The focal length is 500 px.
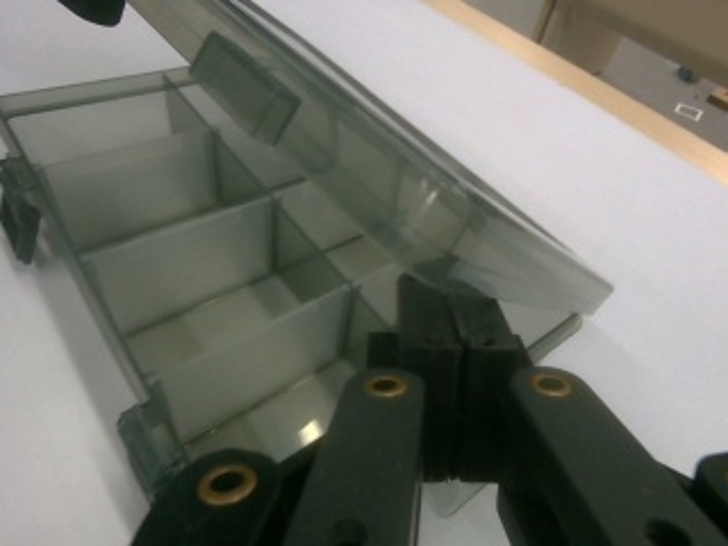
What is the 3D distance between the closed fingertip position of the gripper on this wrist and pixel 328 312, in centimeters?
5.0

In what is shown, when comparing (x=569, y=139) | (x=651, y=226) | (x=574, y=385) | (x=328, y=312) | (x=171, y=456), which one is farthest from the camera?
(x=569, y=139)

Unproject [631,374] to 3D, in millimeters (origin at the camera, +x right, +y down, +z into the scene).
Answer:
(110, 42, 197)

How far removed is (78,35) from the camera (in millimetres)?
314

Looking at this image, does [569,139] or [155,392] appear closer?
[155,392]

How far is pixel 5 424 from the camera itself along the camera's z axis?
15.5cm

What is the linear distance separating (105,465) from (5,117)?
5.40 inches

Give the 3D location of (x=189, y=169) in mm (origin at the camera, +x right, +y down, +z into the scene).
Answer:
(-70, -42, 205)

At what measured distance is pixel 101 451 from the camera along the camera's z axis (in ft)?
0.50

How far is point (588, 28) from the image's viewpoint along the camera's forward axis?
5.269 feet

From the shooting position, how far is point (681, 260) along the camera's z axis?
0.25 metres

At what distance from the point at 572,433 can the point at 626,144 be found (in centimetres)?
32.0

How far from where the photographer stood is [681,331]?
216mm

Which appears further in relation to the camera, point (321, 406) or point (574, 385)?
point (321, 406)

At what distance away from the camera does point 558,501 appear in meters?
0.06

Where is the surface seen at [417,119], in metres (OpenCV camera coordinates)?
(0.034, -0.095, 0.304)

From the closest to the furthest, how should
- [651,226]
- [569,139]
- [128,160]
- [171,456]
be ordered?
[171,456], [128,160], [651,226], [569,139]

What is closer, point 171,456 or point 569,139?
point 171,456

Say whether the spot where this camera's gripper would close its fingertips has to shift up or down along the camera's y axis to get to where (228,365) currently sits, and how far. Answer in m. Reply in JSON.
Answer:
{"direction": "down", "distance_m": 0.019}

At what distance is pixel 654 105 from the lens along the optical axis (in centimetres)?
172.4

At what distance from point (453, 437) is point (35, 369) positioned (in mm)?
151

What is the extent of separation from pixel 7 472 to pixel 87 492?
0.077ft

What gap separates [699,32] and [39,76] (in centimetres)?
148.9

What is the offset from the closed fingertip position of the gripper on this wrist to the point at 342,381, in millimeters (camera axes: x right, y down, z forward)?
(-23, 32, 64)

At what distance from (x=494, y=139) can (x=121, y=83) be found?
20.3cm

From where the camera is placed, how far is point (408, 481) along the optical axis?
2.10 inches

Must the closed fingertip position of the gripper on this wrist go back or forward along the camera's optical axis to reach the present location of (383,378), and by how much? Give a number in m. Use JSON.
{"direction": "back", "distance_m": 0.038}
